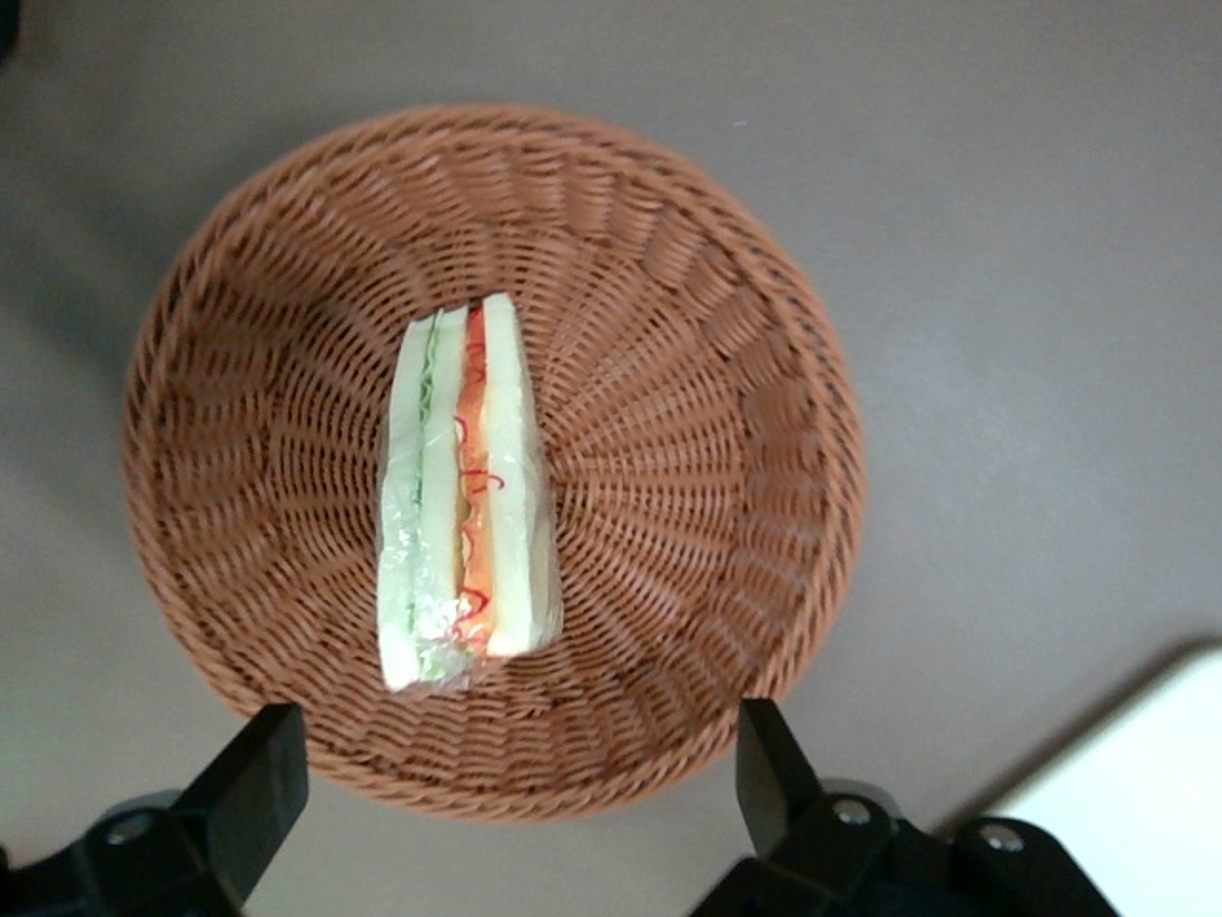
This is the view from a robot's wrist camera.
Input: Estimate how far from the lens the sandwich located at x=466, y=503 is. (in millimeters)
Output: 248 millimeters
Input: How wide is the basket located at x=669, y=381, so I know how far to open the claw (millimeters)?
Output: 287 millimeters
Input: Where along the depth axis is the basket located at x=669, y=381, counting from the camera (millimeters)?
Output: 318 millimeters
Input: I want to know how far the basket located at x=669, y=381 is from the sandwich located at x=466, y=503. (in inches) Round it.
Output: 4 inches
